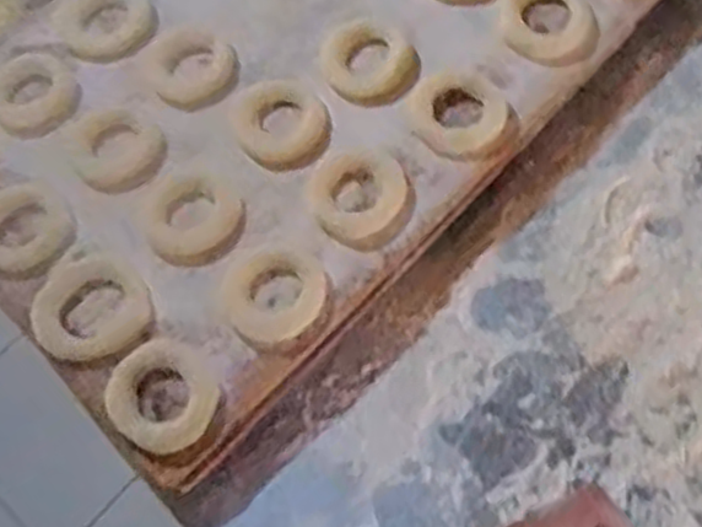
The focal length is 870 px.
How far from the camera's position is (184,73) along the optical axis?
0.73m

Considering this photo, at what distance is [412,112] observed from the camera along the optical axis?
26.49 inches

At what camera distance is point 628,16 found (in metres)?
0.70

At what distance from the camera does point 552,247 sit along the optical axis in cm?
65.1

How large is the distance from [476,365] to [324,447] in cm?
12.2

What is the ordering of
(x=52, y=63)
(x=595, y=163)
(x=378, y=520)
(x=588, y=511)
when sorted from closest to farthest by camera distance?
(x=588, y=511)
(x=378, y=520)
(x=595, y=163)
(x=52, y=63)

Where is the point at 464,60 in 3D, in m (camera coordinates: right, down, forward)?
(0.091, -0.162, 0.686)

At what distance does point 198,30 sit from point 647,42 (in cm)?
38.0

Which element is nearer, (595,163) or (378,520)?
(378,520)

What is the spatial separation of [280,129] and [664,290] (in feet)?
1.04

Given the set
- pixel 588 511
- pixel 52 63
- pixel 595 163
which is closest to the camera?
pixel 588 511

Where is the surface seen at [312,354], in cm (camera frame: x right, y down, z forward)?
(-2.7, 6.4, 62.5)

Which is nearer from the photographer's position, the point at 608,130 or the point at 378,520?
the point at 378,520

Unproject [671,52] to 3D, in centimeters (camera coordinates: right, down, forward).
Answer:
(27.2, -17.9, 71.4)

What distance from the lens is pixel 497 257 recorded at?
658mm

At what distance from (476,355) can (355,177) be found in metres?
0.16

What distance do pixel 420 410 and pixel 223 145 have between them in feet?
0.84

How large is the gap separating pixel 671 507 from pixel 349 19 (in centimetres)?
44.8

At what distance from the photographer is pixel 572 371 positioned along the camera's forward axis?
0.61 metres

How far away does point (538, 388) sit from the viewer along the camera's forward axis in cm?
61.3

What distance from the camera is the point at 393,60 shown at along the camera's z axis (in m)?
0.70

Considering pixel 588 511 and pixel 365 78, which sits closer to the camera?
pixel 588 511

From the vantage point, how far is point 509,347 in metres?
0.63
